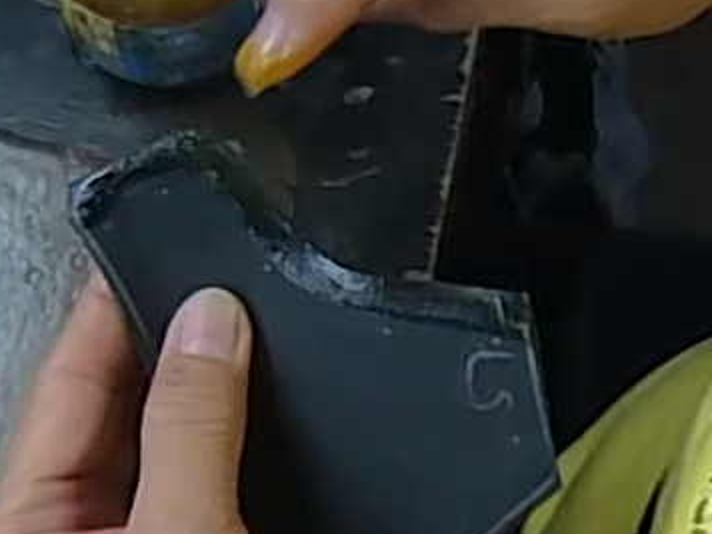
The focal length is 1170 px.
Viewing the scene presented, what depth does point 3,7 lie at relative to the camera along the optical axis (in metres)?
0.409

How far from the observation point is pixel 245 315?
25.6 cm

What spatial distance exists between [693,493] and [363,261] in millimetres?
125

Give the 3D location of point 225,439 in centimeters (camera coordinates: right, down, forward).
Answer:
(-2.6, 3.4, 23.6)

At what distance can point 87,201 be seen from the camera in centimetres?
25.4

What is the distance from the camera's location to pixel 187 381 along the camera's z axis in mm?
242

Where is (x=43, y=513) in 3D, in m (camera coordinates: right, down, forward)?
(-0.063, 0.049, 0.238)

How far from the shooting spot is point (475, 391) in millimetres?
252

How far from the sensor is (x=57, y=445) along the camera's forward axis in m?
0.244

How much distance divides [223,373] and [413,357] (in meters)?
0.041

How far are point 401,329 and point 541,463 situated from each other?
39 mm

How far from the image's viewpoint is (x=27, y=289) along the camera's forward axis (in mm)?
339

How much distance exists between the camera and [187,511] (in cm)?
22.4

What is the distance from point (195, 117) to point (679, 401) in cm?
17.8

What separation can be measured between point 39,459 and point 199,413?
3.6cm

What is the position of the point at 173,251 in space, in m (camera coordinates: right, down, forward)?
(-0.040, -0.004, 0.256)

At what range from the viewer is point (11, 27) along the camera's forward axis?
15.96 inches
